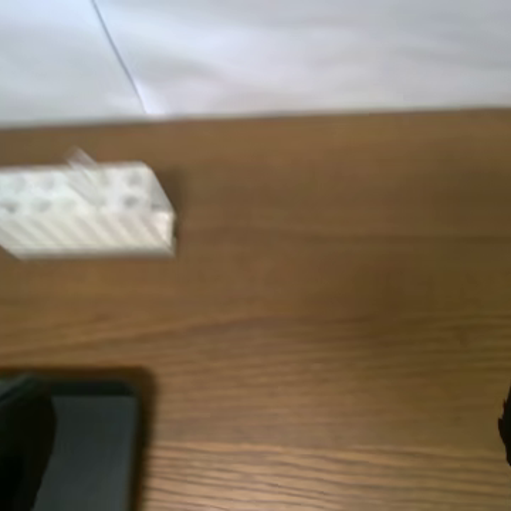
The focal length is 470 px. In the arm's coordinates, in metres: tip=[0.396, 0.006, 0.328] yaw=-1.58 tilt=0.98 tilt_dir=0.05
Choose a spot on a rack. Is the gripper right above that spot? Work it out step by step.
Rack: pixel (68, 210)
Spot straight below the gripper: (305, 480)
Gap right in the image ≈ -0.220 m
Gap up in the image ≈ 0.218 m
Image right, in the arm's axes = (cos(yaw), sin(yaw)) = (cos(-1.58), sin(-1.58)) = (-0.009, -1.000)
Image up, in the arm's axes = (-sin(yaw), cos(yaw)) = (1.000, -0.009)
Move = gap right · image right + gap up · image up = -0.220 · (-0.009, -1.000) + 0.218 · (1.000, -0.009) = (0.220, 0.218) m
Goal = tip + move = (0.396, 0.006) + (0.220, 0.218) = (0.616, 0.224) m
Distance to move = √(0.220² + 0.218²) = 0.310 m
Lined up (within 0.02 m)? 0.310 ≥ 0.02, so no
